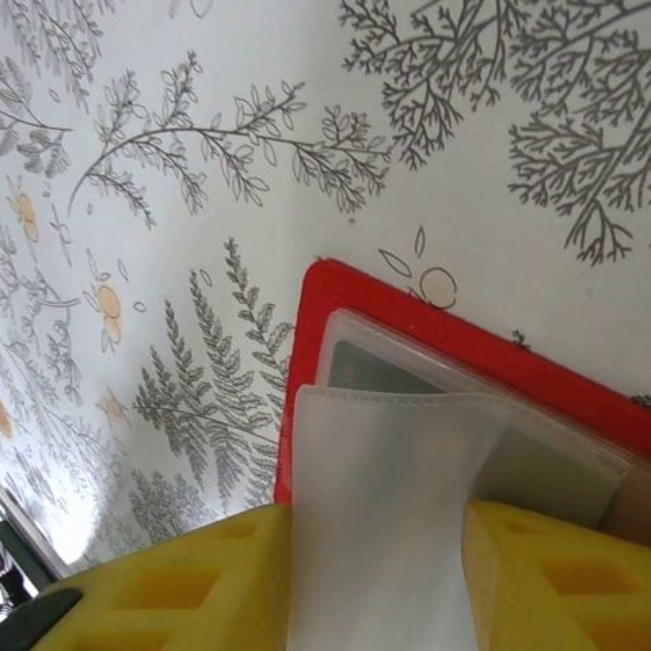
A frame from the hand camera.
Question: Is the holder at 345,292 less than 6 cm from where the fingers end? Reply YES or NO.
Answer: YES

